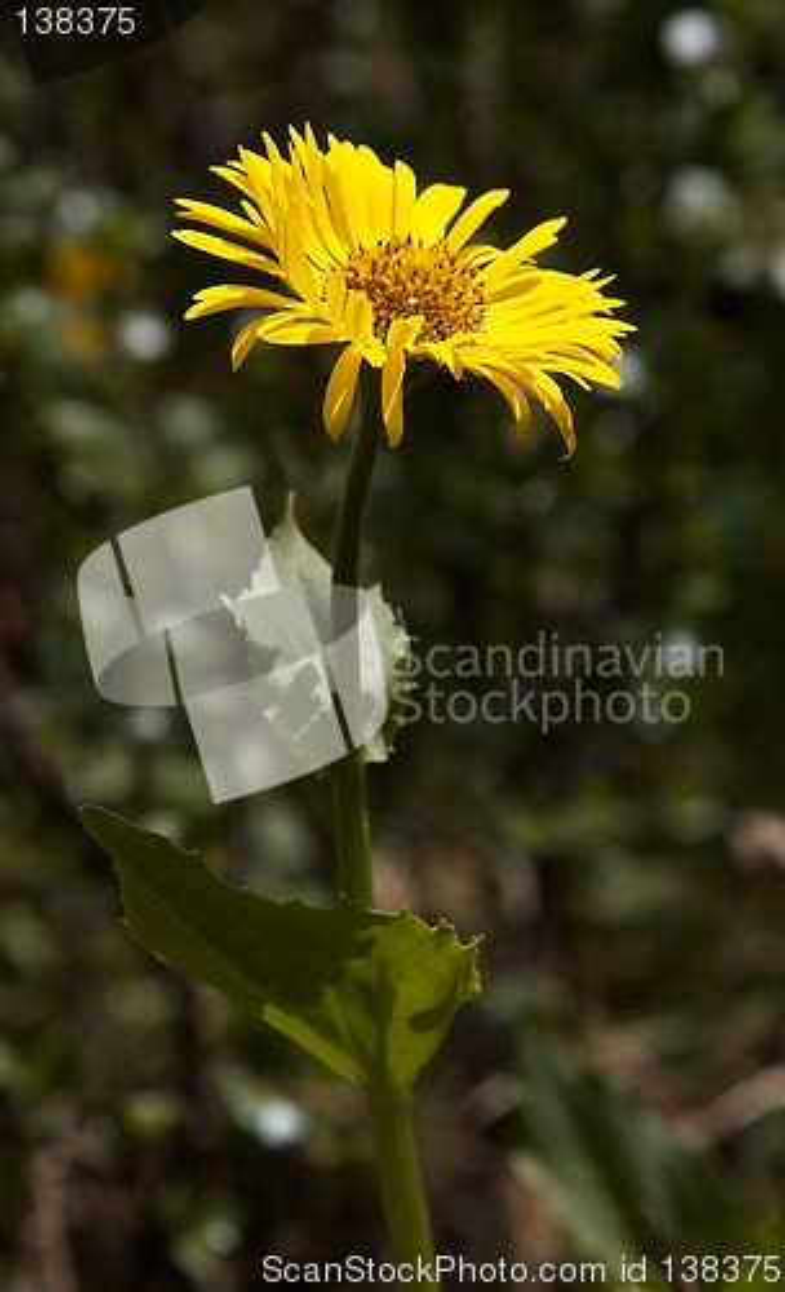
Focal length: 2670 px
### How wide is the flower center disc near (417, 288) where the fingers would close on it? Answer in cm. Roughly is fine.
2 centimeters

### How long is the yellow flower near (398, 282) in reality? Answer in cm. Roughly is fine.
6 centimeters

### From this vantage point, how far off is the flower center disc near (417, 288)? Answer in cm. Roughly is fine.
33 centimeters

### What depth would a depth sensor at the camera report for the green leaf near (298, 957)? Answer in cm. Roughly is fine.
34 centimeters

